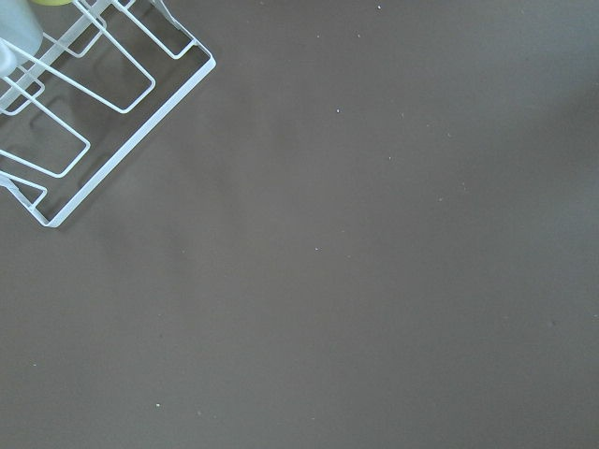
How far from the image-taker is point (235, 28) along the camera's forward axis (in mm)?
428

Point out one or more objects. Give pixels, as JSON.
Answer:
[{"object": "wire rack", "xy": [75, 104]}]

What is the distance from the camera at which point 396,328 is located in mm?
388

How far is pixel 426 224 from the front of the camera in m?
0.395

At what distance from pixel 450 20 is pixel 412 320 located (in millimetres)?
285

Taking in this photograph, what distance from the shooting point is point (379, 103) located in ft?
1.345

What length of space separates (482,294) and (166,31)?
1.286ft

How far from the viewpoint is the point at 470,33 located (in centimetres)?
41.1

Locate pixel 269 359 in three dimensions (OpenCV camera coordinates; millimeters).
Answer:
(-28, 120, 392)

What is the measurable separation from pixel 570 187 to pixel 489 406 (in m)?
0.207

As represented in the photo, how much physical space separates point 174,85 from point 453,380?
1.236 feet

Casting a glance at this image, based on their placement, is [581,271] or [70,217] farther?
[70,217]

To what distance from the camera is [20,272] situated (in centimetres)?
41.6

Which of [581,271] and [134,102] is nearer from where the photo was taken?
[581,271]

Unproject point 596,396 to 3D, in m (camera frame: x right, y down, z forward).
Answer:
(0.254, 0.145, 0.371)

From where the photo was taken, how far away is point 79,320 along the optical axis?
16.05 inches

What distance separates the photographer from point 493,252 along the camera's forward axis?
0.389m
